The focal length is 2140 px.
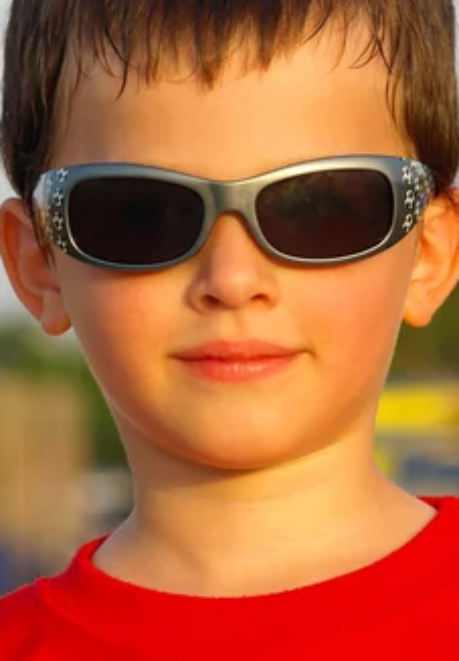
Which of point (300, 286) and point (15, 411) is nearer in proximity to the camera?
point (300, 286)

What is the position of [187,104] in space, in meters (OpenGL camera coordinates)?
(-0.04, 0.22, -2.08)

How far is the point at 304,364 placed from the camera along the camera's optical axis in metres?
2.12

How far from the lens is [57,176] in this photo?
7.25ft

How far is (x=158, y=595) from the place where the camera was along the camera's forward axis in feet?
7.02

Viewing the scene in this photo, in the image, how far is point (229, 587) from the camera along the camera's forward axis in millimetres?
2151

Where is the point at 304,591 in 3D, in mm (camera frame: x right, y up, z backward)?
(74, -257, -2104)

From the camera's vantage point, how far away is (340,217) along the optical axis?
210 cm

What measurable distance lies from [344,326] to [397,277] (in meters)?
0.10

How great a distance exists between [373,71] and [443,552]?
0.49m

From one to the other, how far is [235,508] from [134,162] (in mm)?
368

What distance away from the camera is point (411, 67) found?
223 cm

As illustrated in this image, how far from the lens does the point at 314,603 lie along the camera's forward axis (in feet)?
6.87

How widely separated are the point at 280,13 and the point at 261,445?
1.41 feet

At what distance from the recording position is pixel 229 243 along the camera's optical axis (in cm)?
207

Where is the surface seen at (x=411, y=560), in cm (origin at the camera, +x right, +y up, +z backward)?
(18, -23, -213)

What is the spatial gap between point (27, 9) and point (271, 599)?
0.71m

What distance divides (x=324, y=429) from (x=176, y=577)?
0.21 metres

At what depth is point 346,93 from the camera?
213cm

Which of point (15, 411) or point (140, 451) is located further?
point (15, 411)

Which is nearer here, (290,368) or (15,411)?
(290,368)
